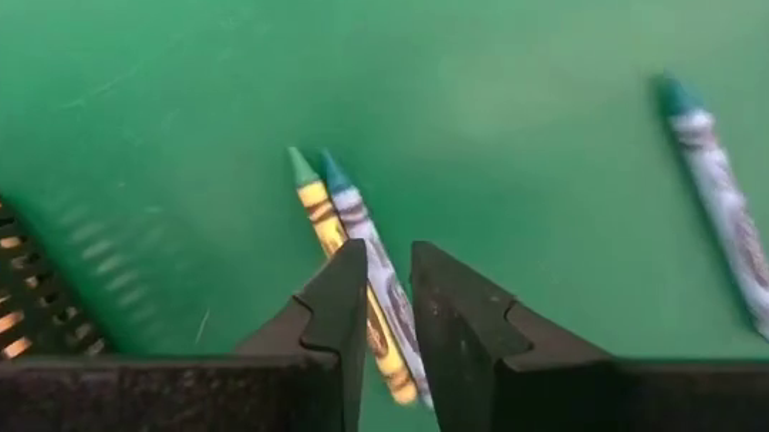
[request] How far does the arm still need to advance before the fingertips are even with the thin teal-tipped paper-wrapped crayon near 691,120?
A. 7.9cm
B. 3.7cm
C. 16.9cm
[reply] B
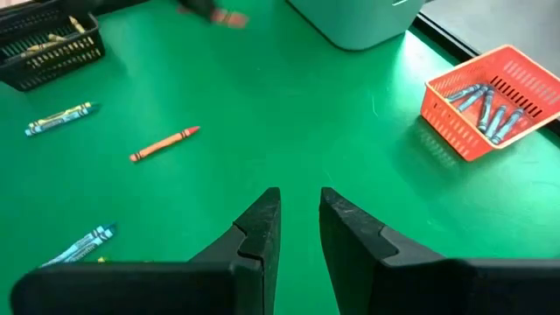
[request] How far does the arm still need to advance before the fingertips are even with the blue crayon near 508,126?
A. 46.4cm
B. 25.9cm
[reply] B
